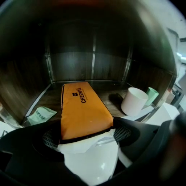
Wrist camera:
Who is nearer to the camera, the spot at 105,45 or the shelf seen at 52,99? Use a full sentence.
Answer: Of the spot at 105,45 and the shelf seen at 52,99, nearest the camera position is the shelf seen at 52,99.
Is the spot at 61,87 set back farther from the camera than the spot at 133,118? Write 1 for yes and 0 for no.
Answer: 1
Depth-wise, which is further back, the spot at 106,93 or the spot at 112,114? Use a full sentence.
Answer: Comparing how far the spot at 106,93 and the spot at 112,114 are from the camera, the farther is the spot at 106,93.
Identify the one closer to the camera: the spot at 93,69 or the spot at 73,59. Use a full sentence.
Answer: Looking at the spot at 93,69 and the spot at 73,59, what sits nearer the lens is the spot at 73,59.
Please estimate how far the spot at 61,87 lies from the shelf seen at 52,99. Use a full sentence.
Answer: The actual distance between the spot at 61,87 and the shelf seen at 52,99 is close to 125 mm.
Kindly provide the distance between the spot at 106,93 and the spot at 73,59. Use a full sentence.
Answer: As the crow flies, the spot at 106,93 to the spot at 73,59 is 348 mm.
